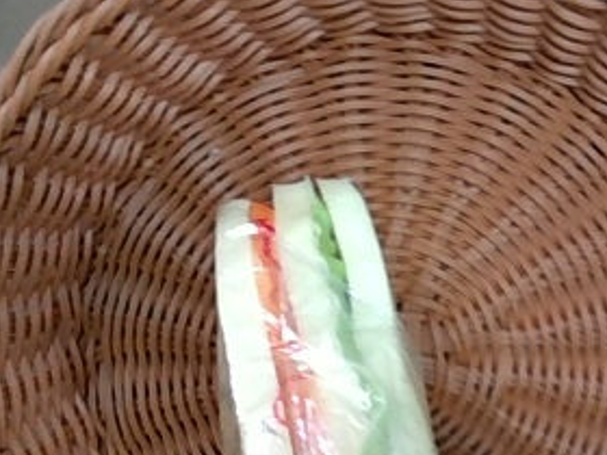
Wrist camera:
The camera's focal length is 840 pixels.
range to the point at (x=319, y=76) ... 29.4 cm
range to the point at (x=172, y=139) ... 30.4 cm
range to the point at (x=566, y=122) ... 28.3 cm
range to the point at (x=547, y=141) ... 28.2 cm
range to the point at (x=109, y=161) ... 29.8 cm
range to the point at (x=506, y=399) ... 28.4 cm
